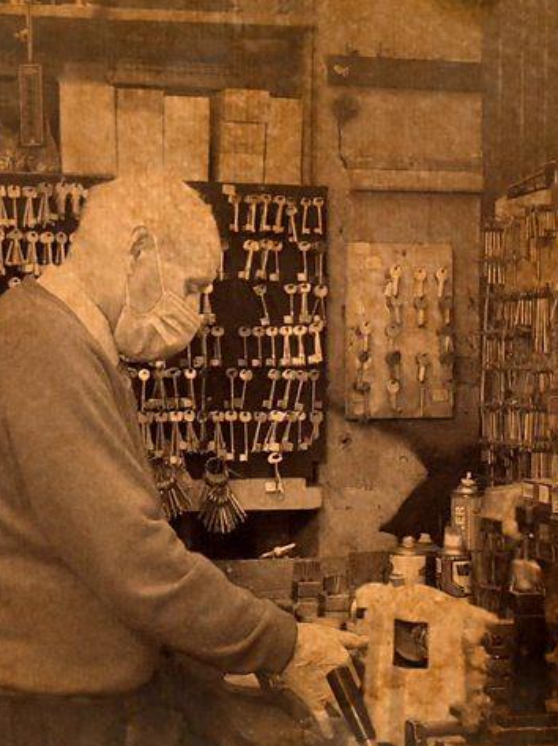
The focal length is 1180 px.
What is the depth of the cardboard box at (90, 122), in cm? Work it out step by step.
Edges: (87, 80), (87, 175)
Real size ≈ 21.6 cm
Size in the image = 175 - 80 = 95 px
Depth = focal length · real size / size in the image = 1180 · 21.6 / 95 = 268.3 cm
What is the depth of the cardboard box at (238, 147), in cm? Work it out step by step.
Edges: (241, 120), (241, 183)
Real size ≈ 14.8 cm
Size in the image = 183 - 120 = 63 px
Depth = focal length · real size / size in the image = 1180 · 14.8 / 63 = 277.2 cm
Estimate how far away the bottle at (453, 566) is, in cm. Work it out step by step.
Edges: (454, 526), (456, 596)
Real size ≈ 17.4 cm
Size in the image = √((456 - 454)² + (596 - 526)²) = 70 px
Depth = focal length · real size / size in the image = 1180 · 17.4 / 70 = 293.3 cm
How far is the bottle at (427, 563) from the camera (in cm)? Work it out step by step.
Edges: (427, 533), (434, 587)
Real size ≈ 13.5 cm
Size in the image = √((434 - 427)² + (587 - 533)²) = 54 px
Depth = focal length · real size / size in the image = 1180 · 13.5 / 54 = 295.0 cm
